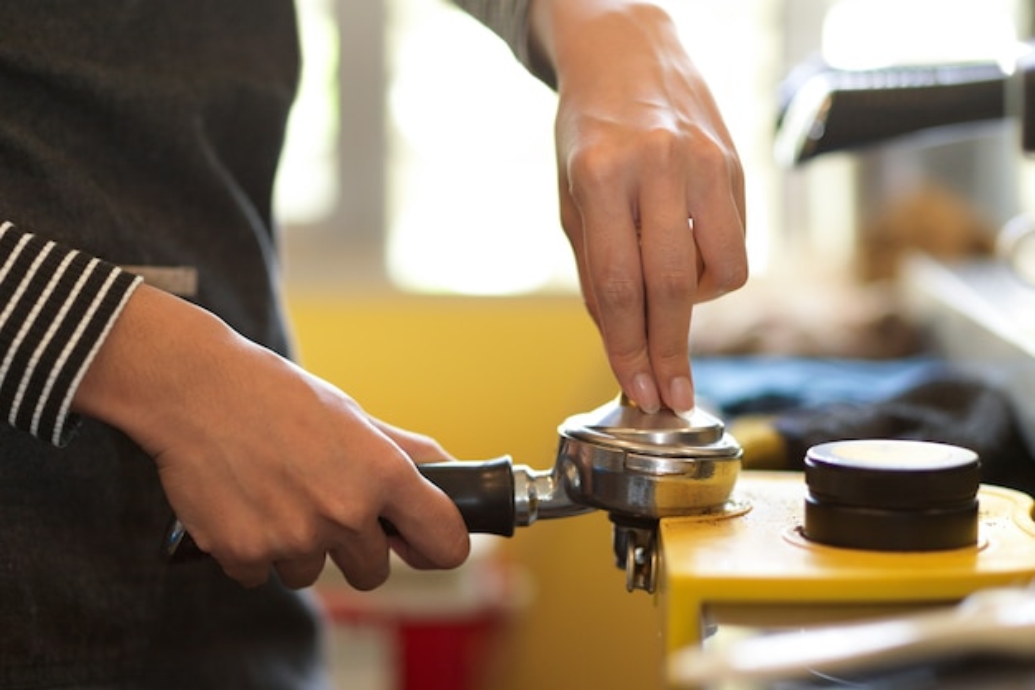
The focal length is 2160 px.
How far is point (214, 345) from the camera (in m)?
0.756
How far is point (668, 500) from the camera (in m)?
0.753
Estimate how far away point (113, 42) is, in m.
0.881
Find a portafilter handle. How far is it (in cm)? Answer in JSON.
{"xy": [470, 492], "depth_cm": 78.1}
